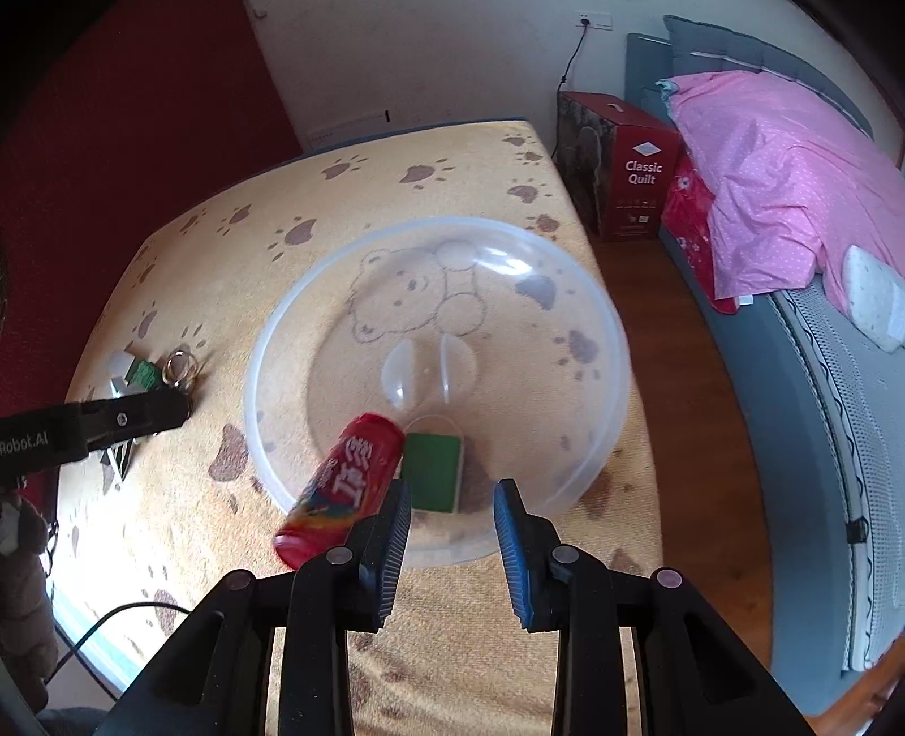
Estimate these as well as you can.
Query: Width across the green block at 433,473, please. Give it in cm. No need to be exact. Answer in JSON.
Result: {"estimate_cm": 3}
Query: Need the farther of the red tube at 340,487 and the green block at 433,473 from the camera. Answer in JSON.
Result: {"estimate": "green block"}
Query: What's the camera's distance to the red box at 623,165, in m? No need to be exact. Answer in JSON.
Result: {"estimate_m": 0.90}
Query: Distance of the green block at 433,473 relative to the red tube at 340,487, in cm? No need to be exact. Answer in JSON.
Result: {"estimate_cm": 5}
